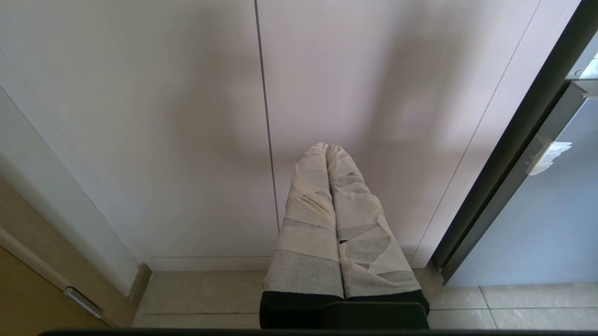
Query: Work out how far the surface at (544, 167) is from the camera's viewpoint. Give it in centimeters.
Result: ~65.4 centimeters
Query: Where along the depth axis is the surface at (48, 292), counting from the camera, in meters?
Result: ~0.693 meters
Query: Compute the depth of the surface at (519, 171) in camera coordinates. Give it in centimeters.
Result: ~69.8 centimeters
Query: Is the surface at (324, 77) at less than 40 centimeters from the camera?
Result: no
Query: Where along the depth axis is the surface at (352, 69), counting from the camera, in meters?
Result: ~0.577 meters
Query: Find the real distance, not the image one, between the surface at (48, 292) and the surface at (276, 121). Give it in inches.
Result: ~25.7 inches
